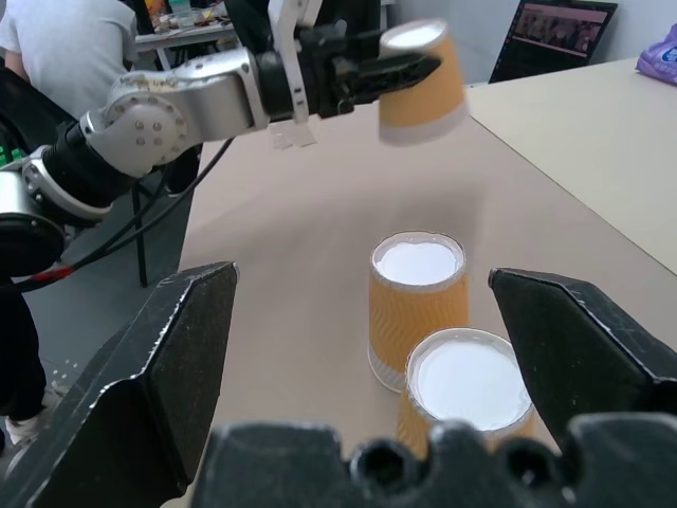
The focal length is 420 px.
Of the spot at pixel (409, 39) and the spot at pixel (395, 252), the one sitting further away is the spot at pixel (409, 39).
Of the spot at pixel (627, 80) and the spot at pixel (334, 305), the one sitting further away is the spot at pixel (627, 80).
Of the spot at pixel (395, 77) and the spot at pixel (316, 411), the one sitting further away is the spot at pixel (395, 77).
The real-world distance between the spot at pixel (395, 77) and the spot at pixel (422, 30) is approximately 4.7 centimetres.
From the lens, the spot at pixel (422, 30) is about 32.2 centimetres away.
The distance from the spot at pixel (334, 305) to the spot at pixel (395, 252) is 10.5 centimetres.
